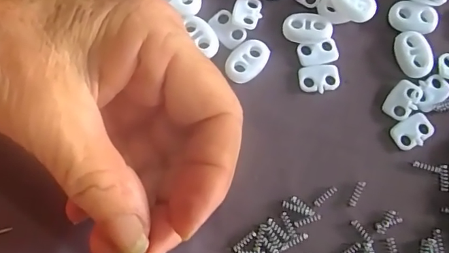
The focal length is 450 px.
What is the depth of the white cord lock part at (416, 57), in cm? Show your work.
Edge pixels: (413, 31), (413, 78)
Actual size ≈ 2.2 cm
Size in pixels = 78 - 31 = 47 px
Distance = focal length · actual size / size in pixels = 450 · 2.2 / 47 = 21.1 cm
